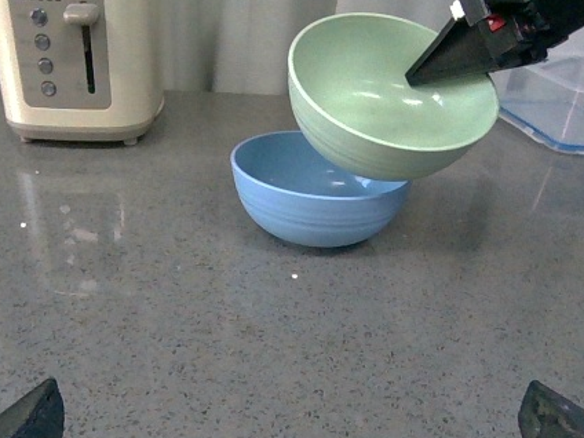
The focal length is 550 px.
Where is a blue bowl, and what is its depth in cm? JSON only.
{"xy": [313, 204], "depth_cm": 35.5}
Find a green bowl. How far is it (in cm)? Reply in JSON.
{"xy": [442, 124], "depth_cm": 39.8}
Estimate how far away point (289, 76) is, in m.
0.354
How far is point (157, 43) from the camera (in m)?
0.579
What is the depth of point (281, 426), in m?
0.264
